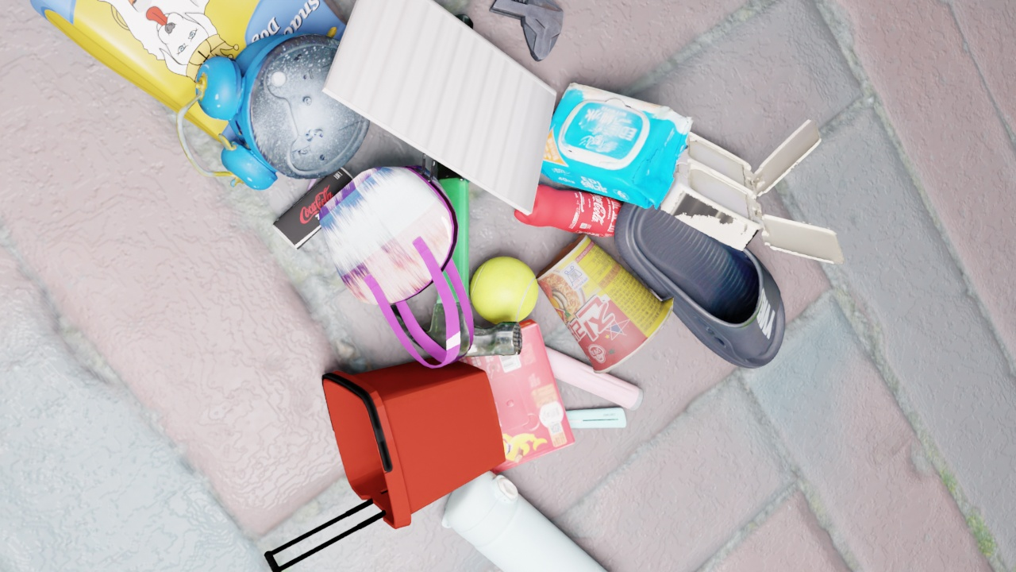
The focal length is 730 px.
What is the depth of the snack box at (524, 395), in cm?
70.8
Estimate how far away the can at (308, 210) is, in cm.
65.5
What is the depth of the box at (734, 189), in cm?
71.3
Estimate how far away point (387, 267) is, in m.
0.591
